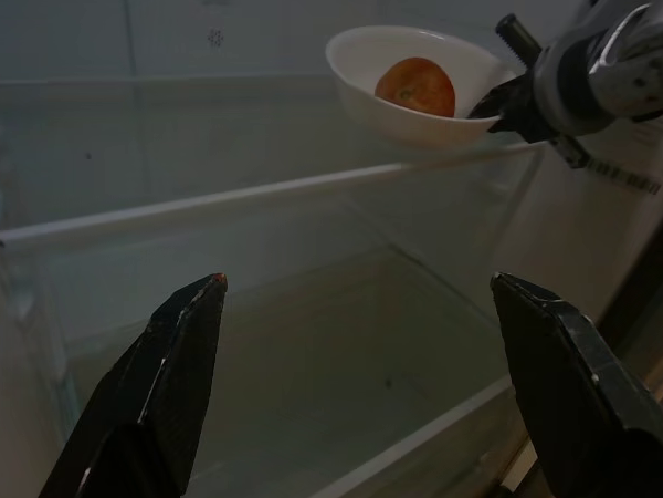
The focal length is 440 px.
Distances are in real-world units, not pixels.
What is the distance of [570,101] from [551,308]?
24.7 cm

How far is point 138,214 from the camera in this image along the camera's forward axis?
0.217 m

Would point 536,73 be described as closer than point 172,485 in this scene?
No

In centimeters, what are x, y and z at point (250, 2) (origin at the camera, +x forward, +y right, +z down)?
(45.1, -8.4, -25.3)

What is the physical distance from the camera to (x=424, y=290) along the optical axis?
1.982 ft

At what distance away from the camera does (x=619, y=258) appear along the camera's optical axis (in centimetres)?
41.8

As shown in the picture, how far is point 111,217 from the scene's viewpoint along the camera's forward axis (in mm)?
210

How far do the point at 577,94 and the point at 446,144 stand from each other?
0.093 metres

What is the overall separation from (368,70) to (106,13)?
23.9 centimetres

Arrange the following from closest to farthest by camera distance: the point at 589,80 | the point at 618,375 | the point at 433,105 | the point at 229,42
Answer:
the point at 618,375
the point at 589,80
the point at 433,105
the point at 229,42

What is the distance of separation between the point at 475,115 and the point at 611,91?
0.105 metres

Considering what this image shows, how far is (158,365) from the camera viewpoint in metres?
0.071

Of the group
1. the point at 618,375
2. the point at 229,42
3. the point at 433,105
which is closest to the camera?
the point at 618,375

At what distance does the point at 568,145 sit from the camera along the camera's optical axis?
0.322 metres

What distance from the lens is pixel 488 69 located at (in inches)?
14.70

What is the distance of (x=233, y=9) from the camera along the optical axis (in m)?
0.446

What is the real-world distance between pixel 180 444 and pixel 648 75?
0.283 metres

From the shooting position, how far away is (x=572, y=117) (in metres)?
0.277

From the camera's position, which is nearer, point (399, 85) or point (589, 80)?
point (589, 80)

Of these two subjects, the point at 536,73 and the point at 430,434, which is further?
the point at 430,434

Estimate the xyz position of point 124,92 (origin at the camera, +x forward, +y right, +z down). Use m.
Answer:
(0.430, -0.203, -0.153)

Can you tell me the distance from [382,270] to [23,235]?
499 millimetres

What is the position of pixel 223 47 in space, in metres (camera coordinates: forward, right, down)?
(0.459, -0.113, -0.211)
